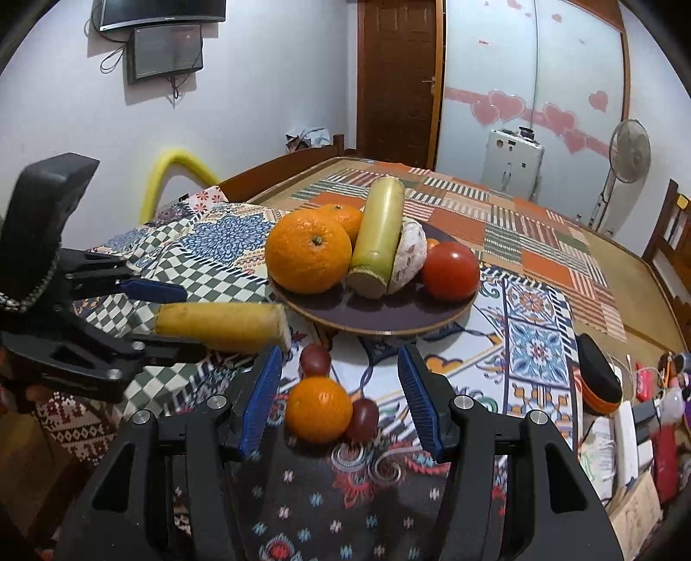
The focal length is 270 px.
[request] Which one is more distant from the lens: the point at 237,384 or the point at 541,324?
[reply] The point at 541,324
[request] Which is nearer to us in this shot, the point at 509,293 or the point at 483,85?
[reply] The point at 509,293
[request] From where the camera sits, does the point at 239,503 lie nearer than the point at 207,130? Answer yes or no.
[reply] Yes
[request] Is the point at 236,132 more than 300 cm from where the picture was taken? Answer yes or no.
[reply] No
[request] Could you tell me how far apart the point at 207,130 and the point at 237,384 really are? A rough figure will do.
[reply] Approx. 157 cm
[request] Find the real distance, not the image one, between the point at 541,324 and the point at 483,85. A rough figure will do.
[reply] Approx. 203 cm
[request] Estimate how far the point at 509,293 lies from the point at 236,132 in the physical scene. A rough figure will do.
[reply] Approx. 168 cm
